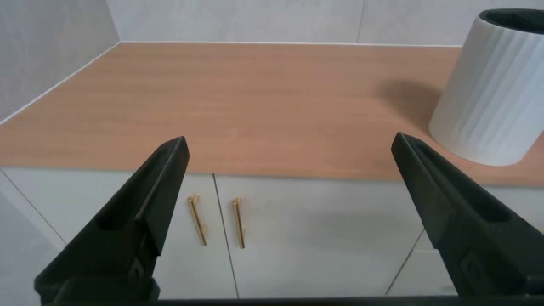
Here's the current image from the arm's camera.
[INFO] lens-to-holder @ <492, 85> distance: 38.5cm.
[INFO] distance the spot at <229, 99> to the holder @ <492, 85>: 46.4cm.
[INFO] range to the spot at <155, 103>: 59.6cm.
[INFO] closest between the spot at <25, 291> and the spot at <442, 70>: The spot at <25, 291>.
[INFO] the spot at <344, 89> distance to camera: 65.1cm.
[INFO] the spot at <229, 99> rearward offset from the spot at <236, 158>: 16.1cm.
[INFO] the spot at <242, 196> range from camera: 50.5cm.
